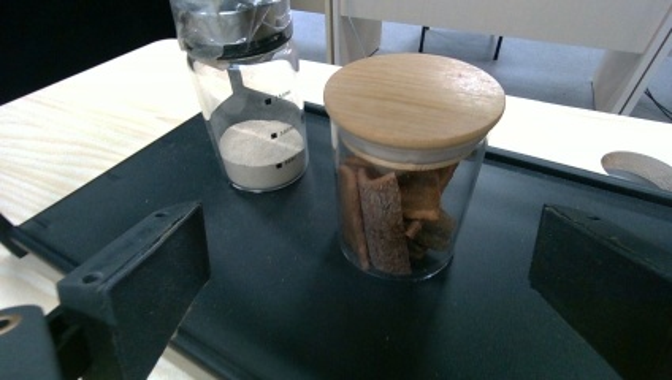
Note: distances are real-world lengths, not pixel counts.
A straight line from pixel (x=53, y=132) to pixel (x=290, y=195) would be 9.5 inches long.
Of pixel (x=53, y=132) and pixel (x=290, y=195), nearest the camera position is pixel (x=290, y=195).
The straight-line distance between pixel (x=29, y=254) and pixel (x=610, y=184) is 13.8 inches.
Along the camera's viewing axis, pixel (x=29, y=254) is 8.0 inches out.
